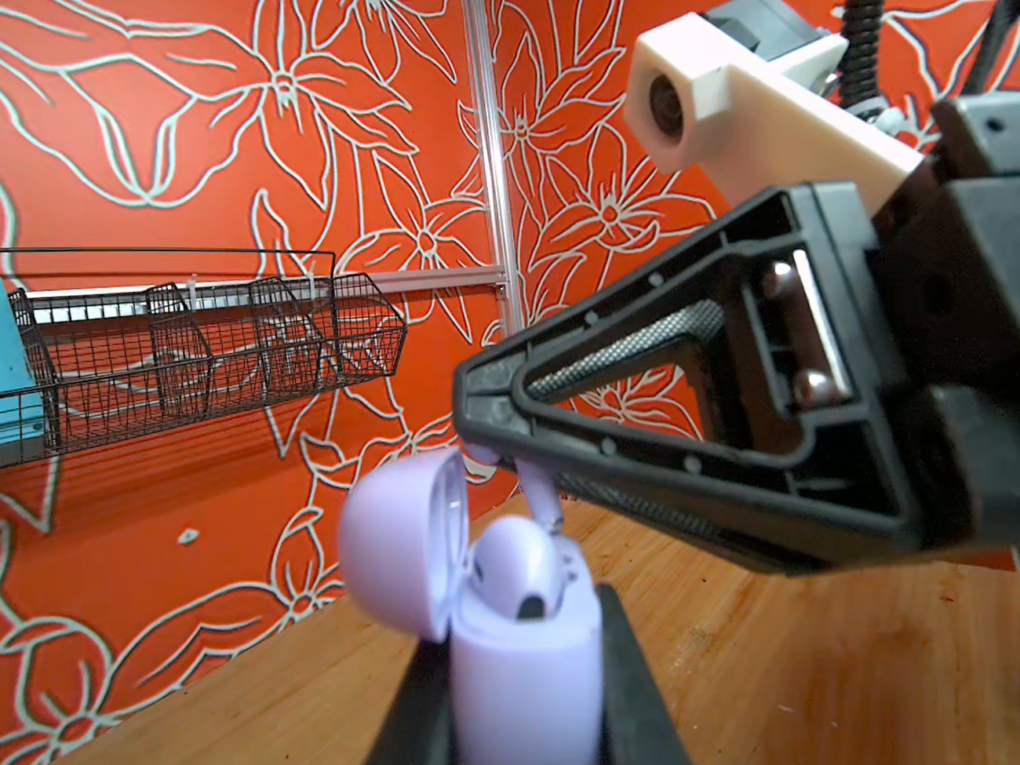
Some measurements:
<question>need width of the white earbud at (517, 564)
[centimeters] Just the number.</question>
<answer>1.3</answer>
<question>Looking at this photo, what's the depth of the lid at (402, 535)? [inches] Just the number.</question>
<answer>2.7</answer>
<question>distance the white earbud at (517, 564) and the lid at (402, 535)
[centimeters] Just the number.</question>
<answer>1.6</answer>
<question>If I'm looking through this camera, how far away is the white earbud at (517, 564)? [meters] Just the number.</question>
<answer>0.071</answer>
